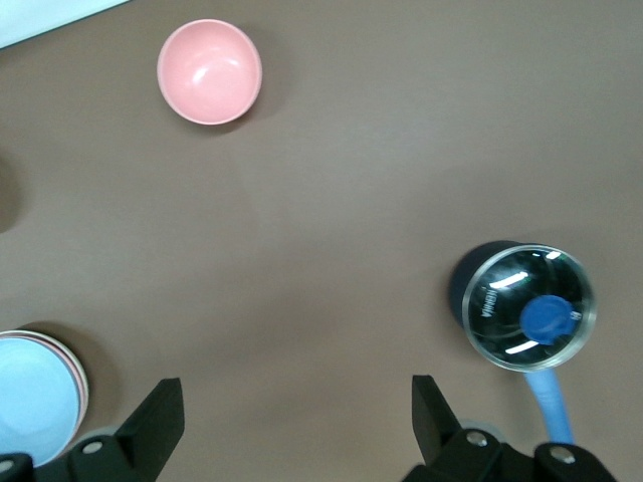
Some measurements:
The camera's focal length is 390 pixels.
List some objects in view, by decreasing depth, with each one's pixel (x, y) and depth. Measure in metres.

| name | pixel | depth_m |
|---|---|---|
| light blue bowl | [40, 402] | 0.596 |
| pink bowl | [209, 71] | 0.556 |
| blue pot with lid | [522, 306] | 0.509 |

